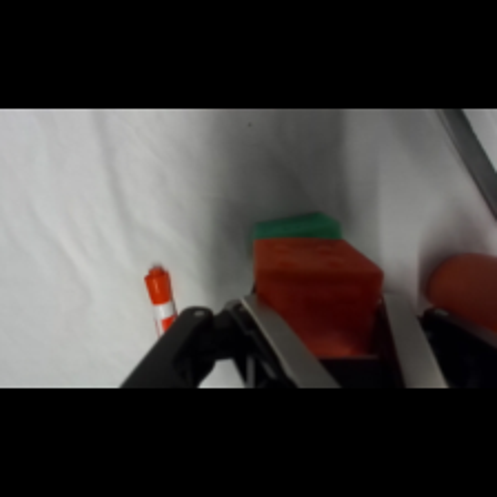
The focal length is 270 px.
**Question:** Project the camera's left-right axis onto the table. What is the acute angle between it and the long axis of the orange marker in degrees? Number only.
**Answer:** 81

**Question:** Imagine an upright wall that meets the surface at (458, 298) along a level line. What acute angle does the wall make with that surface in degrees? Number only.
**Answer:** 7

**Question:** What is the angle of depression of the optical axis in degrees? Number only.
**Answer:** 77

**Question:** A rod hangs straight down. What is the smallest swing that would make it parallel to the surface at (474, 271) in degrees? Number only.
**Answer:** 6

